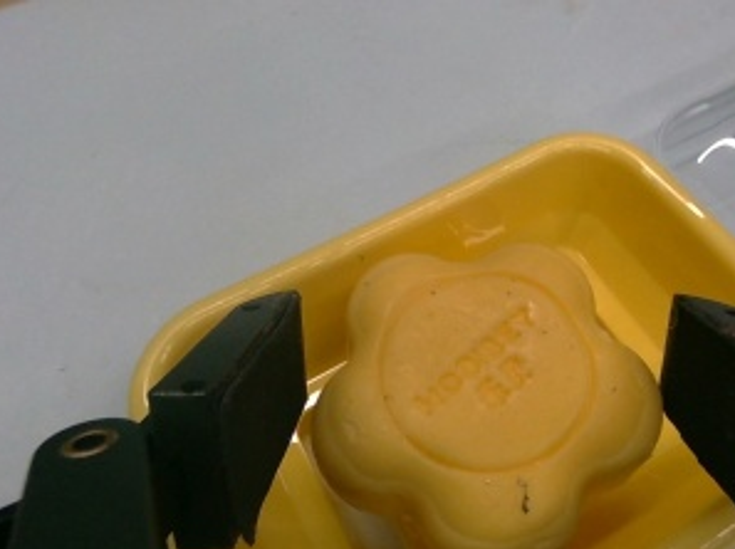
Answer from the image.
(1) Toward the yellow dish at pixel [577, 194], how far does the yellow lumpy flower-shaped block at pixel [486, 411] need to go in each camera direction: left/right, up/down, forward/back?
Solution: 0.029 m right, 0.046 m up and 0.049 m forward.
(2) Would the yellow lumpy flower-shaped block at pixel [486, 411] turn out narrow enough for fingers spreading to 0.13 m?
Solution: Yes.
